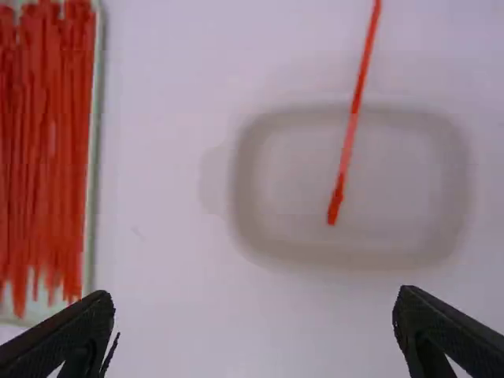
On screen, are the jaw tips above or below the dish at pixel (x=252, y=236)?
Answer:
In the image, the jaw tips are below the dish at pixel (x=252, y=236).
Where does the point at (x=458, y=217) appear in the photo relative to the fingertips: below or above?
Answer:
The point at (x=458, y=217) appears above the fingertips in the photo.
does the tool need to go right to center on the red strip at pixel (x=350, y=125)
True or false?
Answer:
True.
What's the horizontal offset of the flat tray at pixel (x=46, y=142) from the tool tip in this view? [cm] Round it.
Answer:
23 cm left or so.
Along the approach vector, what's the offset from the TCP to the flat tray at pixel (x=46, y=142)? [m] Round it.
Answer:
That'd be 0.26 m.
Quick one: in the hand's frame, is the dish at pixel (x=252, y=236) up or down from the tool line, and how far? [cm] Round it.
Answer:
Shift 8 cm down.
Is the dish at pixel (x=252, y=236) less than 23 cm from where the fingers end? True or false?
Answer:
True.
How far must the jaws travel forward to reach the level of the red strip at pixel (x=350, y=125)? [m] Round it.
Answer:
Looks like 0.20 m.
